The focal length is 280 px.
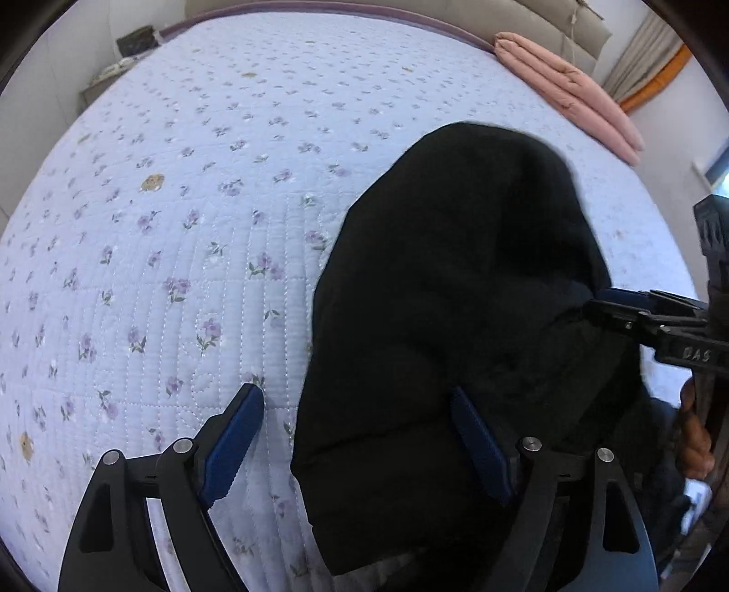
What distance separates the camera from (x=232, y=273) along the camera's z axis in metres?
0.143

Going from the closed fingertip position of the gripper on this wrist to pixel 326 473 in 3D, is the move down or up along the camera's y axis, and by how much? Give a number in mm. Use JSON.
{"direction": "down", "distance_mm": 30}

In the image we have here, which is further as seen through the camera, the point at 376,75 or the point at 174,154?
the point at 376,75

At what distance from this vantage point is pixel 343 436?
102 mm

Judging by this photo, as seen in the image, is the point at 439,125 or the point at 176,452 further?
the point at 439,125

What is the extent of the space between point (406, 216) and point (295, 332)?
0.251 feet

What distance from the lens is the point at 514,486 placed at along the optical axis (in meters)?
0.055

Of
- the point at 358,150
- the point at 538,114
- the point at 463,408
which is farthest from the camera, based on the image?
the point at 538,114

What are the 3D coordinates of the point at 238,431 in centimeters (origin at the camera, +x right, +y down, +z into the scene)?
(-4.2, 4.2, 8.4)

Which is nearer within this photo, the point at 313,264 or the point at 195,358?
the point at 195,358

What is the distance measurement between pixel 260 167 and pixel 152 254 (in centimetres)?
9.7

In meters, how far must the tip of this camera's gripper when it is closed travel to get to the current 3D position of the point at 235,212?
0.127

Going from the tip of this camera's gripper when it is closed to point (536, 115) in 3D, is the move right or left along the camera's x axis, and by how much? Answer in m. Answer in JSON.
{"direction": "right", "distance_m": 0.392}

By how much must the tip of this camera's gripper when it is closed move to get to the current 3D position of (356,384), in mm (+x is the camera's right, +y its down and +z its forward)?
(-1, -6, -25)

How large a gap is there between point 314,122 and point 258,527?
0.961ft

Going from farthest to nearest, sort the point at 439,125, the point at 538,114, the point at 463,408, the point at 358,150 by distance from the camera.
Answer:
1. the point at 538,114
2. the point at 439,125
3. the point at 358,150
4. the point at 463,408

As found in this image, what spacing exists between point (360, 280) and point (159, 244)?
13.1cm

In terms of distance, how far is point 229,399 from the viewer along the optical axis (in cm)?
11.8

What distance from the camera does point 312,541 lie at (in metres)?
0.098

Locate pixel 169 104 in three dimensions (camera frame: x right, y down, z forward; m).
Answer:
(-0.219, -0.238, 0.202)

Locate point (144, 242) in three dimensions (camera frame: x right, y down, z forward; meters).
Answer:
(-0.137, -0.043, 0.138)

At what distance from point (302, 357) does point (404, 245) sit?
0.071 metres

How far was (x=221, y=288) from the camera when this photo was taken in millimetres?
138

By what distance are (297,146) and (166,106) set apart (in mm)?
200

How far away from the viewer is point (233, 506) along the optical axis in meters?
0.098

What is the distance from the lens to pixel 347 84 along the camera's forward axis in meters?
0.261

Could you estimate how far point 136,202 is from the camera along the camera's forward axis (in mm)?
147
